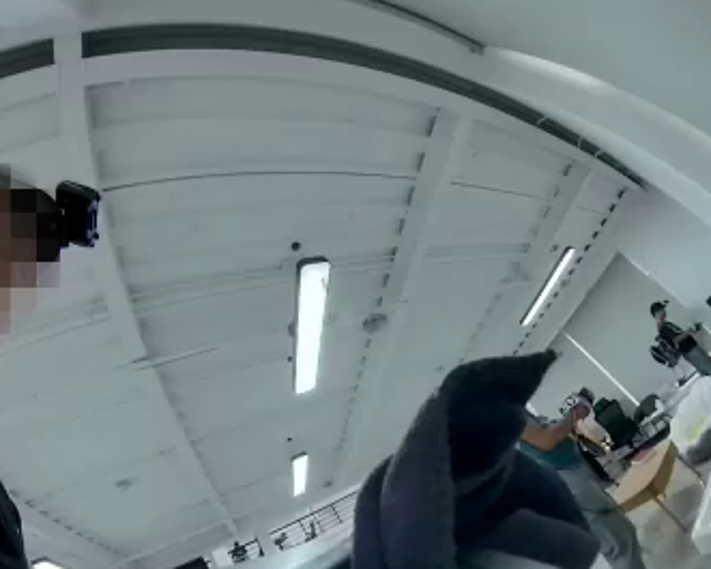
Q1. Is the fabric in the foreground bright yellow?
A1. No, it's dark, nearly black.

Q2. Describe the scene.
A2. The tilted wide-angle view looks up at a large room with a pale ceiling and long lights. A dark piece of fabric rises in the foreground, and a person with a head-mounted device is partly visible at the left edge. On the right, other people are near a wooden table and chairs.

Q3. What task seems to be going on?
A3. Probably handling or folding fabric.

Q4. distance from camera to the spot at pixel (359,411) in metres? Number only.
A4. 3.83

